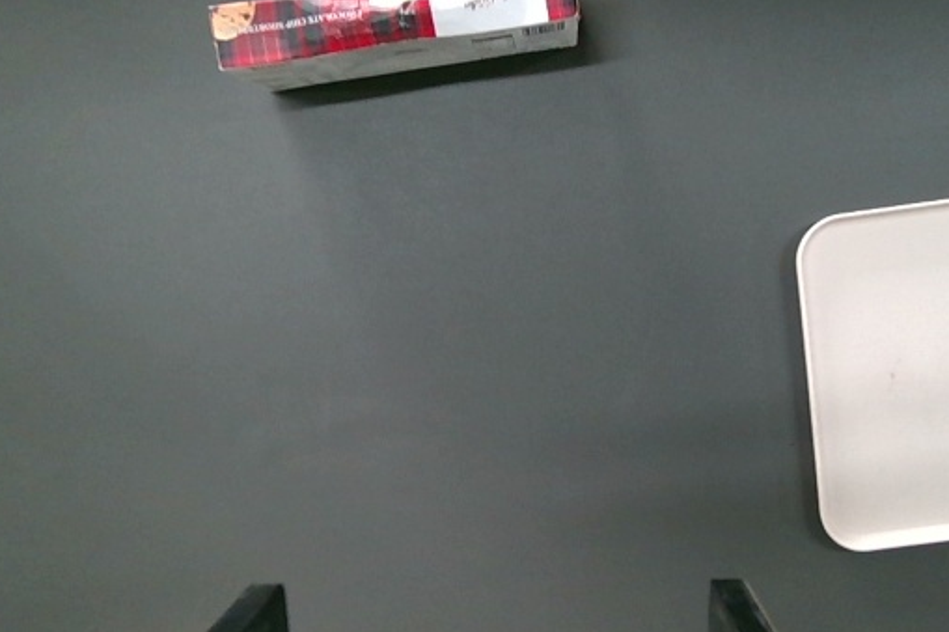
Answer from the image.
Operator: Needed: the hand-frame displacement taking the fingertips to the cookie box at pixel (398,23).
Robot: 7.8 centimetres to the left / 20.7 centimetres up / 32.3 centimetres forward
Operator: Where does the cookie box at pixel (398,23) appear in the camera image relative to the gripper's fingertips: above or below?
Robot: above
